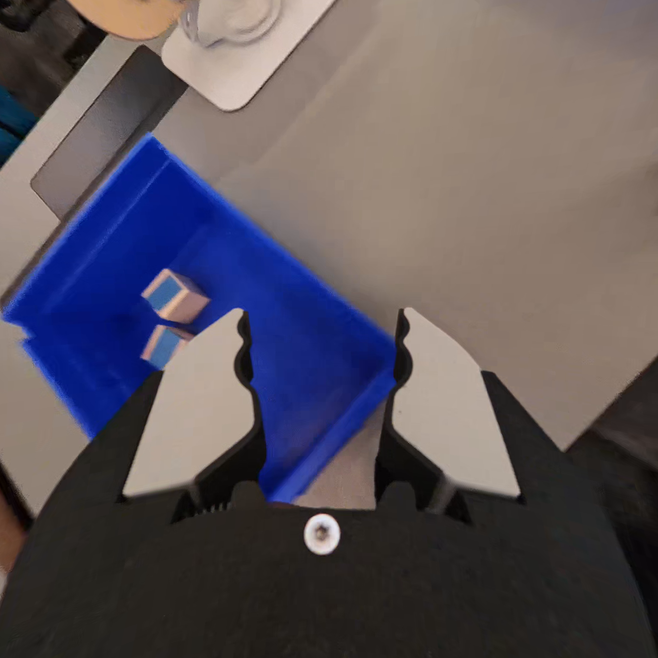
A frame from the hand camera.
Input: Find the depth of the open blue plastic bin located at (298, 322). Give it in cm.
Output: 30.7 cm
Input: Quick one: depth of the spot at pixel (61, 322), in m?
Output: 0.293 m
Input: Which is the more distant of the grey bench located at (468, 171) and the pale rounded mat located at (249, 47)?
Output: the pale rounded mat
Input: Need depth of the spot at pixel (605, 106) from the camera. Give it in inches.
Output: 10.8 in
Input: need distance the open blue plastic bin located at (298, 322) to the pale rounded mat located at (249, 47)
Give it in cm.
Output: 35.2 cm
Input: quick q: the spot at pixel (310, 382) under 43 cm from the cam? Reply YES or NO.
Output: YES
